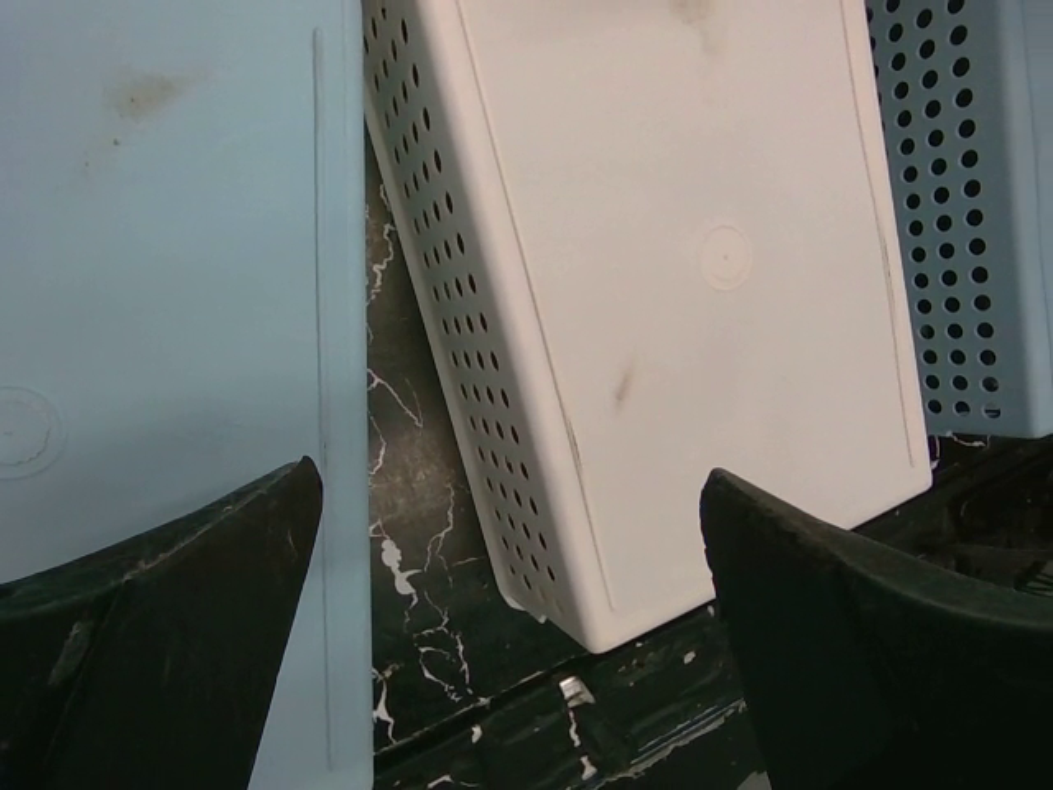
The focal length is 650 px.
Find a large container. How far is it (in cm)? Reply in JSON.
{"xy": [642, 198], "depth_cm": 23.3}
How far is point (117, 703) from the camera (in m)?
0.07
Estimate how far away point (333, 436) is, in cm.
20.1
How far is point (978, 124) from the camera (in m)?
0.31
